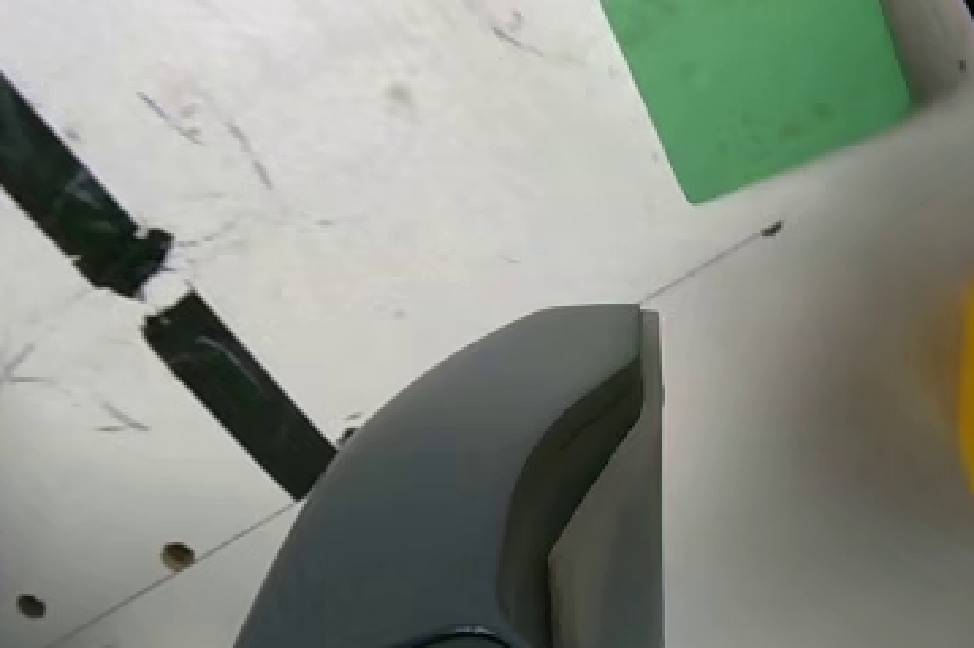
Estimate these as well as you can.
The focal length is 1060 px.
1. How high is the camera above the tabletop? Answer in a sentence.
It's 22.1 cm up.
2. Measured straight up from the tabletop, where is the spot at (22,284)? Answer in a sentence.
It's 0.0 cm up.
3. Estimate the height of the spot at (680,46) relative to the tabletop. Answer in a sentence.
Its height is 3.9 cm.
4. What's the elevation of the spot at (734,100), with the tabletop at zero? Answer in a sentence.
Its height is 4.0 cm.
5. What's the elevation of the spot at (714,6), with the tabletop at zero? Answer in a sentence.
It's 3.9 cm up.
